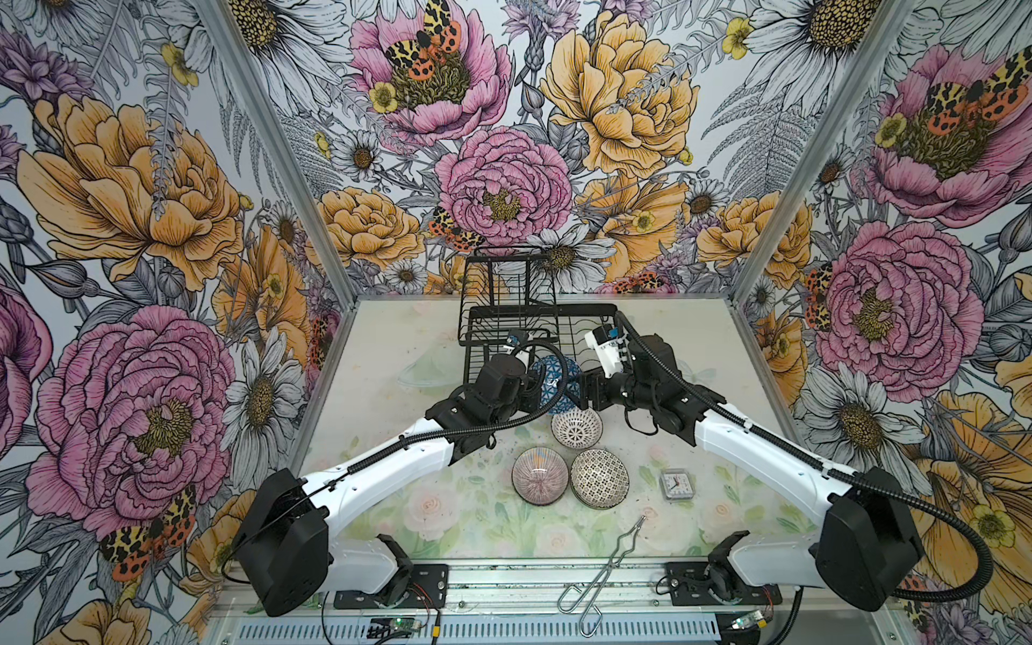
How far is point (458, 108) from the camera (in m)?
0.870
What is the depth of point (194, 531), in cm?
69.0
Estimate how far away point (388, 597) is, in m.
0.655
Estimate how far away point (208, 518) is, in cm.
72.5
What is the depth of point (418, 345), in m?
1.130
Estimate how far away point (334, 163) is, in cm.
95.4
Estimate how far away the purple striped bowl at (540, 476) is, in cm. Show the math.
Endpoints: (514, 463), (565, 489)
Physical size ≈ 11.6 cm
Apparent size = √((565 - 514)² + (489 - 463)²) = 57 px
Focal length ≈ 410 px
Depth = focal length · physical size / apparent size = 410 · 11.6 / 57 = 83.4 cm
